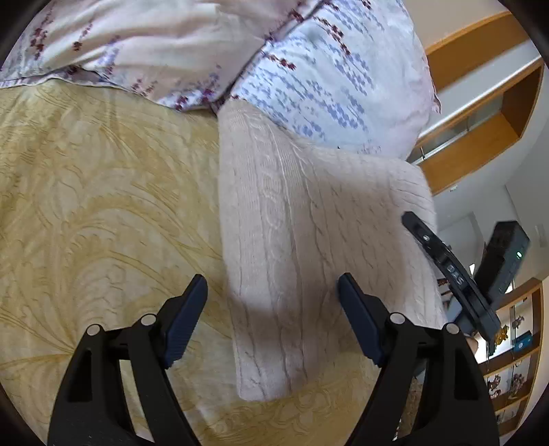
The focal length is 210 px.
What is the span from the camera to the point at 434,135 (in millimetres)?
572

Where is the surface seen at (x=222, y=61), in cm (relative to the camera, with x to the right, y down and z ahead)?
(-5.0, -16.0, 15.7)

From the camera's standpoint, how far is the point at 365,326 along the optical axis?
77 millimetres

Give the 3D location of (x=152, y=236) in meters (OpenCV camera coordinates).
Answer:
(-0.079, 0.008, 0.122)

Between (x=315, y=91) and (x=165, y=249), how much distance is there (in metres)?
0.223

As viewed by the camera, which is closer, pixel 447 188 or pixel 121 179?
pixel 121 179

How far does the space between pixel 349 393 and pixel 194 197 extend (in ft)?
0.850

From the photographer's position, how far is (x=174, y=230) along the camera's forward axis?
13.5 cm

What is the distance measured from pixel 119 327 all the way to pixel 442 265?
9.37 inches

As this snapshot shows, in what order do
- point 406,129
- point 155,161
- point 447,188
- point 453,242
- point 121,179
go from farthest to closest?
point 453,242 → point 447,188 → point 406,129 → point 155,161 → point 121,179

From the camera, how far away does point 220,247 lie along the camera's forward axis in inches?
6.14

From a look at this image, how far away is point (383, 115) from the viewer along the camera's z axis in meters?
0.247

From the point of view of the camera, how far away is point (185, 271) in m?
0.128

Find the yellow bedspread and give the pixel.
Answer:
(86, 206)

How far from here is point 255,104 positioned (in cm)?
19.7

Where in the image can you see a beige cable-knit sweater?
[291,239]

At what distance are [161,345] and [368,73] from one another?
32.7 cm

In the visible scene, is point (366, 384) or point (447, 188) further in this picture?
point (447, 188)

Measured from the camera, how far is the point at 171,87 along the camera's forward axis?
0.497ft
